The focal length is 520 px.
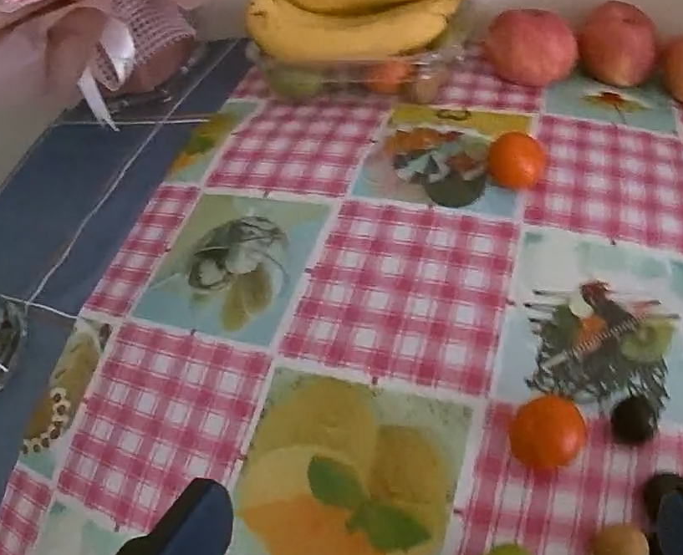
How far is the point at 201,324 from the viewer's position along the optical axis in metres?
0.323

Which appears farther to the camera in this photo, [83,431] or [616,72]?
[616,72]

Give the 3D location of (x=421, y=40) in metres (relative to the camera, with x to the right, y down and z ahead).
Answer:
(0.057, -0.193, 0.381)

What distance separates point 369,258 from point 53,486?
0.257 metres

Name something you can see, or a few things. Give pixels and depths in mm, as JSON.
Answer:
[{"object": "orange", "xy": [547, 431], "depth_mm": 212}]

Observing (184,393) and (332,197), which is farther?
(332,197)

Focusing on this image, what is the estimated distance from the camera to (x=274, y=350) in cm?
30.0

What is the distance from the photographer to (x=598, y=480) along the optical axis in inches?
8.55

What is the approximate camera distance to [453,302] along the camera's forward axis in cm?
29.6

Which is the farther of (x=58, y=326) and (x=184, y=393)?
(x=58, y=326)

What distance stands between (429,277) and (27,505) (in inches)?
12.09

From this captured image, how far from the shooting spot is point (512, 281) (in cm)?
29.7

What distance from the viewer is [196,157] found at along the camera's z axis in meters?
0.428

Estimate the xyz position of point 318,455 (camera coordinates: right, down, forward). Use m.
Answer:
(-0.014, 0.092, 0.258)

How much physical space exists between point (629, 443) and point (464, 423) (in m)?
0.087

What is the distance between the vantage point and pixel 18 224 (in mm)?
450

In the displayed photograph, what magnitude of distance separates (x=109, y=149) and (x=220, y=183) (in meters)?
0.176

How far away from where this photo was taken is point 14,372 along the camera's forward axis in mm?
339
